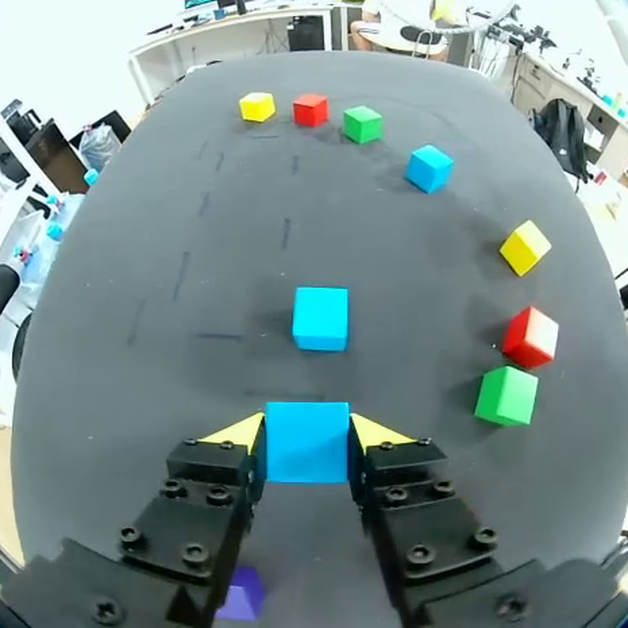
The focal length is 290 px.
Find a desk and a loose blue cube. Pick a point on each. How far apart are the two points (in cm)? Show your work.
Desk: at (173, 264), depth: about 22.0 cm
Loose blue cube: at (320, 319), depth: about 15.9 cm
Difference across the image: about 12.8 cm
Depth difference = 22.0 - 15.9 = 6.1 cm
Distance = sqrt(difference across the image^2 + depth difference^2) = sqrt(12.8^2 + 6.1^2) = 14.2 cm
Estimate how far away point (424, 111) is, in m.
0.296
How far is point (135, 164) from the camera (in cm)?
29.6
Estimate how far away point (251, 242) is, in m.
0.221
